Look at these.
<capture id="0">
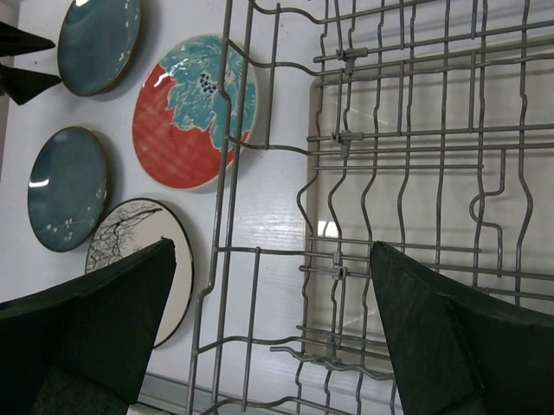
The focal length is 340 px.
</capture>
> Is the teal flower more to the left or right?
left
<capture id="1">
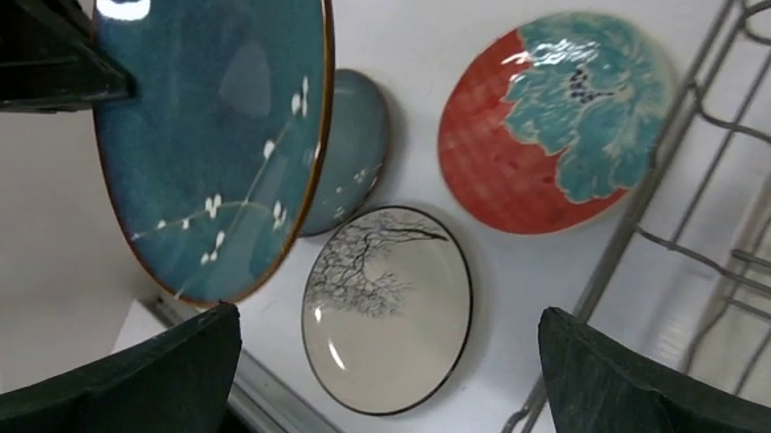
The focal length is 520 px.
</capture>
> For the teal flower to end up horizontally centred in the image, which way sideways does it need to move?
left
